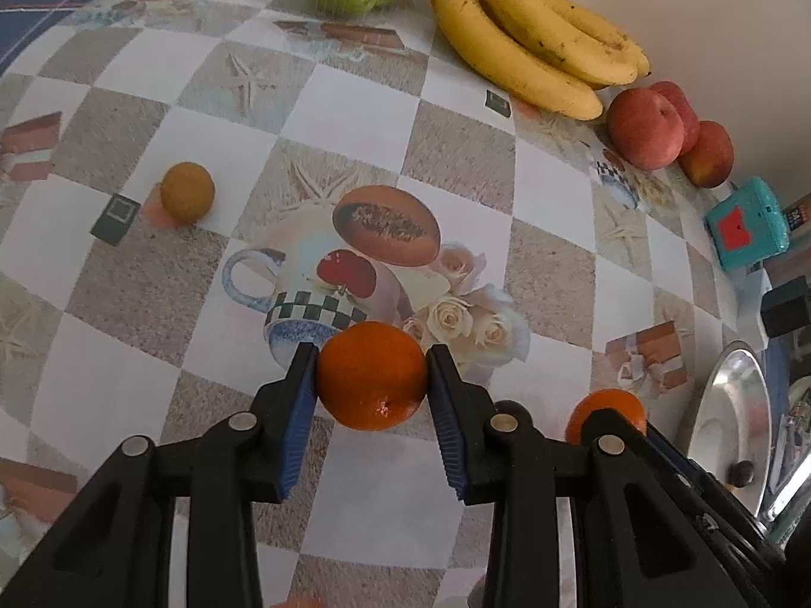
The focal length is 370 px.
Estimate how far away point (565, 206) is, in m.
0.207
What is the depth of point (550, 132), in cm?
23.2
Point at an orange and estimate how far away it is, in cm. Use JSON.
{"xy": [370, 371], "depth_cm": 10.3}
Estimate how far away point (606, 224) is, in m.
0.212
